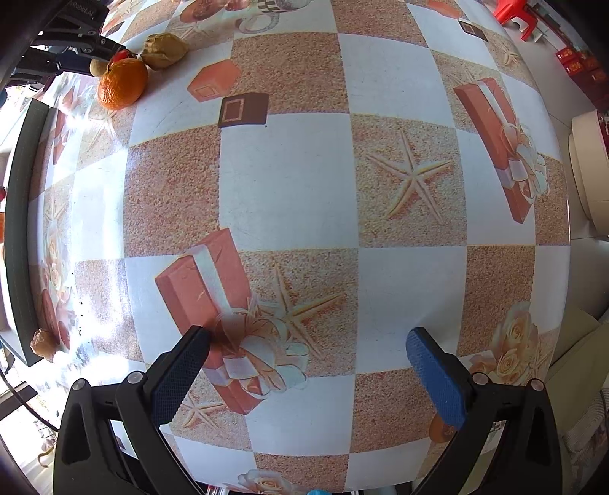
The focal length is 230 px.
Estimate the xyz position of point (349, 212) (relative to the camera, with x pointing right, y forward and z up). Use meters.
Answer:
(0.019, 0.101, 0.021)

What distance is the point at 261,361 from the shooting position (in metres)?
0.11

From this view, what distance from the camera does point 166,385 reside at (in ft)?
0.21

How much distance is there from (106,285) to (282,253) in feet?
0.38

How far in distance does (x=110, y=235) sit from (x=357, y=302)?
0.14 metres

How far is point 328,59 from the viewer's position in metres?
0.09

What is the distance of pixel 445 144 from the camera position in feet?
0.32

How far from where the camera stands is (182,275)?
0.344 feet

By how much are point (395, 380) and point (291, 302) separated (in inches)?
2.85

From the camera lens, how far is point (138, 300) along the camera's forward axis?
10.6 cm

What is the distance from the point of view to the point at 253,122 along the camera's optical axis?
0.319ft

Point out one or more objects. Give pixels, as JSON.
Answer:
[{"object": "orange", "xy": [122, 83]}]

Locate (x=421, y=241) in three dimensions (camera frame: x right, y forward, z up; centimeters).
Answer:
(5.5, 10.2, 0.9)

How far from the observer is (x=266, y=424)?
11.3 cm

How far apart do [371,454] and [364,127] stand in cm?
19.7
